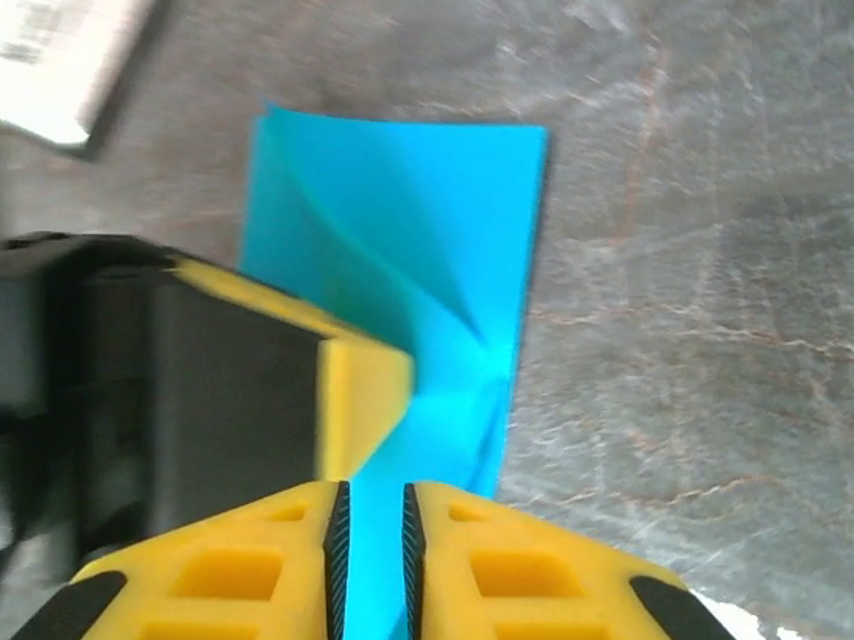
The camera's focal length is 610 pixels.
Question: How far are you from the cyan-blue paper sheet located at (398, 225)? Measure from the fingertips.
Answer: roughly 84mm

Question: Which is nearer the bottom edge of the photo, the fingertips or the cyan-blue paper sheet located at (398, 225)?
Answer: the fingertips

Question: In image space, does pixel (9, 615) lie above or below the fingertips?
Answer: below

